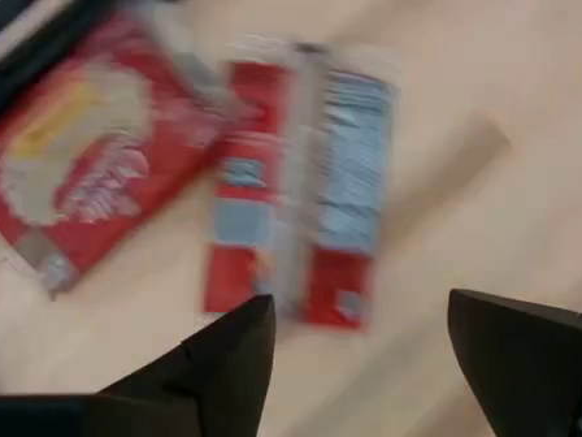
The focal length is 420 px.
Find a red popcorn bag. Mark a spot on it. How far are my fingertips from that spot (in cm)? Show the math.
Where the fingertips would meet: at (360, 312), depth ≈ 11.0 cm
Red popcorn bag: at (91, 151), depth ≈ 27.7 cm
Ahead = object depth - fingertip depth = 27.7 - 11.0 = 16.7 cm
Right of the fingertips ≈ -16.3 cm
Down from the fingertips ≈ -7.7 cm
Distance = sqrt(ahead^2 + right^2 + down^2) = sqrt(16.7^2 + (-16.3)^2 + (-7.7)^2) = 24.6 cm
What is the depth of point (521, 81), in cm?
29.6
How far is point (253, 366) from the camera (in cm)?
8.9
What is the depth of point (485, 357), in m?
0.084
